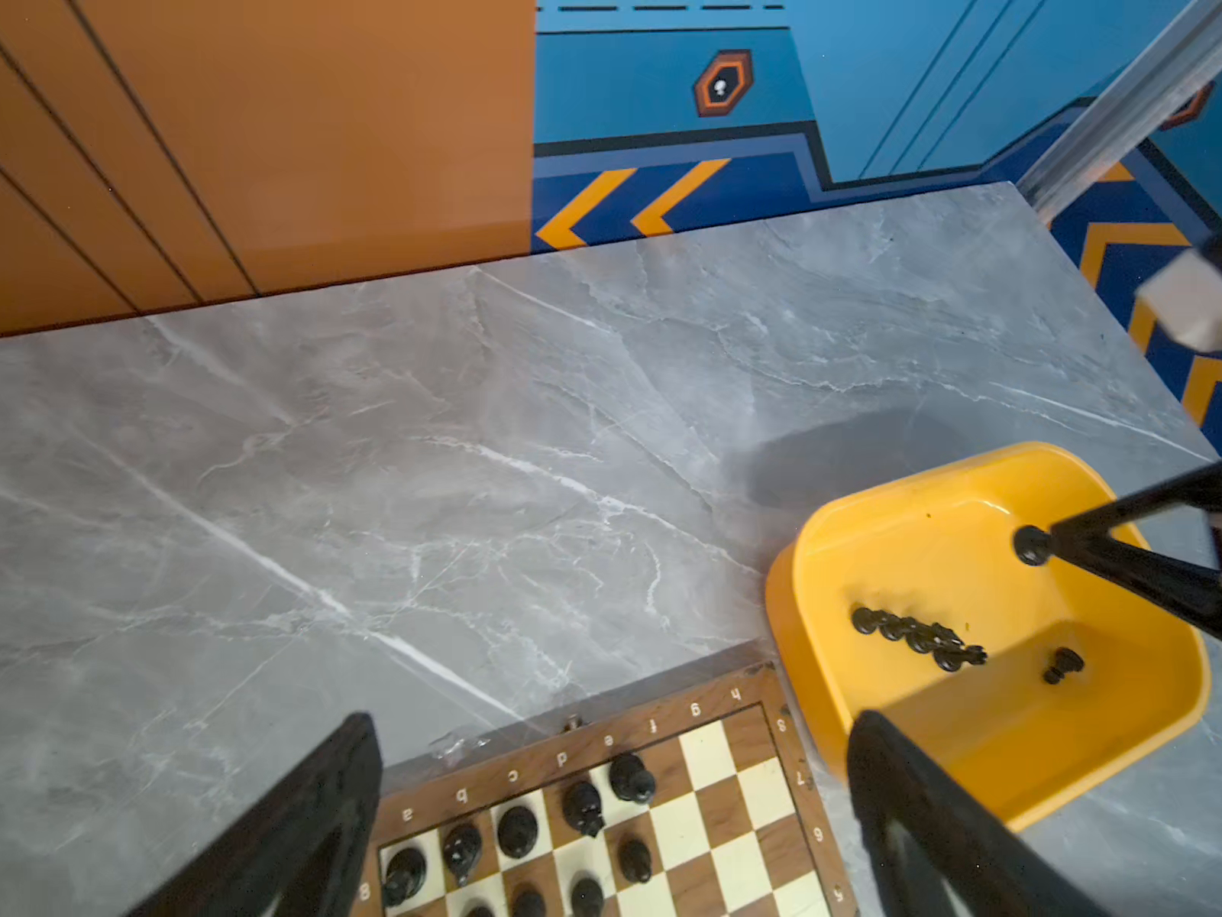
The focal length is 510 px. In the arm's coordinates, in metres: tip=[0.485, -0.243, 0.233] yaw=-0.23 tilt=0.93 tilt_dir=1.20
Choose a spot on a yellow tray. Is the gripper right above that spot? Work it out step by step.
Yellow tray: pixel (906, 549)
Spot straight below the gripper: (543, 727)
Error right in the picture ~ 0.251 m
Error up in the picture ~ 0.102 m
Picture right, in the arm's axes = (cos(yaw), sin(yaw)) = (cos(-0.23), sin(-0.23)) = (0.974, -0.228)
Picture up, in the arm's axes = (-sin(yaw), cos(yaw)) = (0.228, 0.974)
Move = error right * picture right + error up * picture up = 0.251 * (0.974, -0.228) + 0.102 * (0.228, 0.974) = (0.268, 0.042) m
Goal = tip + move = (0.485, -0.243) + (0.268, 0.042) = (0.753, -0.201) m
Length of the move = sqrt(0.268**2 + 0.042**2) = 0.271 m
Lined up (within 0.02 m)? 0.271 >= 0.02, so no
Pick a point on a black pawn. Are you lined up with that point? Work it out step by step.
Black pawn: pixel (632, 781)
Spot straight below the gripper: (543, 727)
Error right in the picture ~ 0.044 m
Error up in the picture ~ -0.022 m
Picture right, in the arm's axes = (cos(yaw), sin(yaw)) = (cos(-0.23), sin(-0.23)) = (0.974, -0.228)
Picture up, in the arm's axes = (-sin(yaw), cos(yaw)) = (0.228, 0.974)
Move = error right * picture right + error up * picture up = 0.044 * (0.974, -0.228) + (-0.022) * (0.228, 0.974) = (0.038, -0.031) m
Goal = tip + move = (0.485, -0.243) + (0.038, -0.031) = (0.523, -0.274) m
Length of the move = sqrt(0.038**2 + (-0.031)**2) = 0.049 m
Lined up (within 0.02 m)? 0.049 >= 0.02, so no
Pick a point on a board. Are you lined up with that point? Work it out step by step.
Board: pixel (734, 829)
Spot straight below the gripper: (543, 727)
Error right in the picture ~ 0.101 m
Error up in the picture ~ -0.046 m
Picture right, in the arm's axes = (cos(yaw), sin(yaw)) = (cos(-0.23), sin(-0.23)) = (0.974, -0.228)
Picture up, in the arm's axes = (-sin(yaw), cos(yaw)) = (0.228, 0.974)
Move = error right * picture right + error up * picture up = 0.101 * (0.974, -0.228) + (-0.046) * (0.228, 0.974) = (0.088, -0.068) m
Goal = tip + move = (0.485, -0.243) + (0.088, -0.068) = (0.573, -0.311) m
Length of the move = sqrt(0.088**2 + (-0.068)**2) = 0.111 m
Lined up (within 0.02 m)? 0.111 >= 0.02, so no
